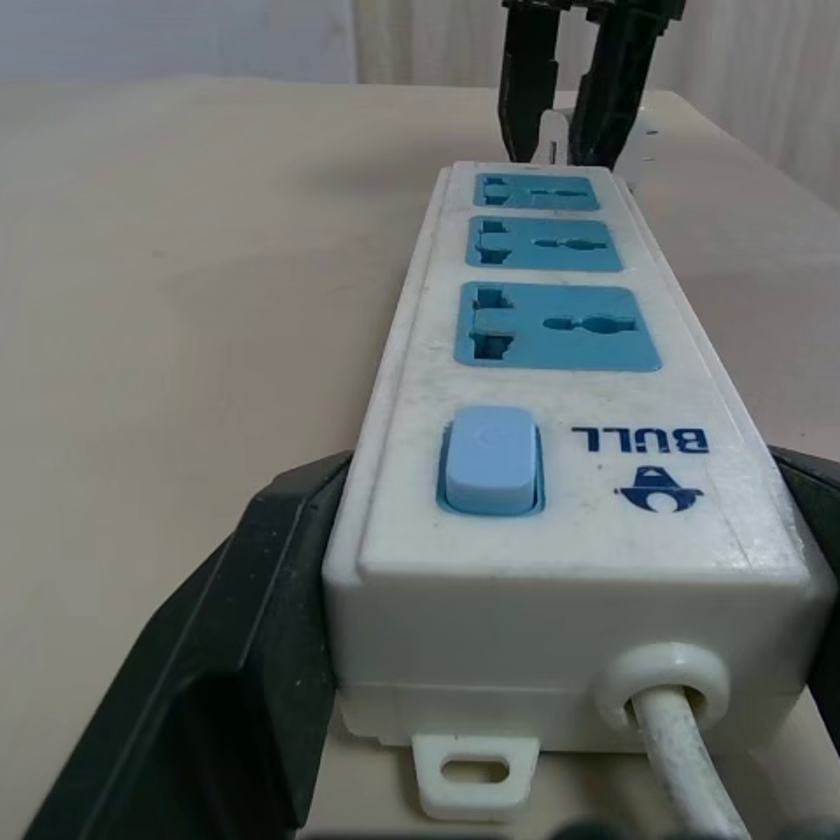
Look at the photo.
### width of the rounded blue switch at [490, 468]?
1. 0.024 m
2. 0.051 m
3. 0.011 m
3

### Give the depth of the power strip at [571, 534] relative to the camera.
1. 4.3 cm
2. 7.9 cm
2

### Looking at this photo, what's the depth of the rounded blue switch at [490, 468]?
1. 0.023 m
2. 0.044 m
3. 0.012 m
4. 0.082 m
4

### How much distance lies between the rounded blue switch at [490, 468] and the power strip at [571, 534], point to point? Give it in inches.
0.5 in.

